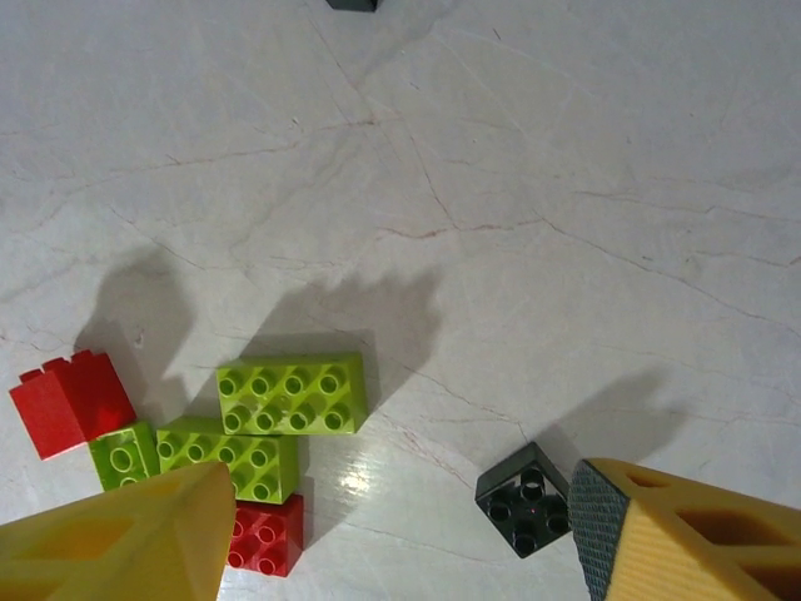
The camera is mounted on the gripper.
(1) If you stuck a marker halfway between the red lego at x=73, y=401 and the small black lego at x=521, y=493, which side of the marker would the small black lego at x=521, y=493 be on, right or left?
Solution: right
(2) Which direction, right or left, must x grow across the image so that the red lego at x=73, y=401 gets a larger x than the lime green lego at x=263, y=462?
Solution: left
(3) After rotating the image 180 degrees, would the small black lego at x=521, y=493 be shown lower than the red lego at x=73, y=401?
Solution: no
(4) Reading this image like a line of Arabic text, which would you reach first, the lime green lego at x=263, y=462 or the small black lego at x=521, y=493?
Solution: the small black lego
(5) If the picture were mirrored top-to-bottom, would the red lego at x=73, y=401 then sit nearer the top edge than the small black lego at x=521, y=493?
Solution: no
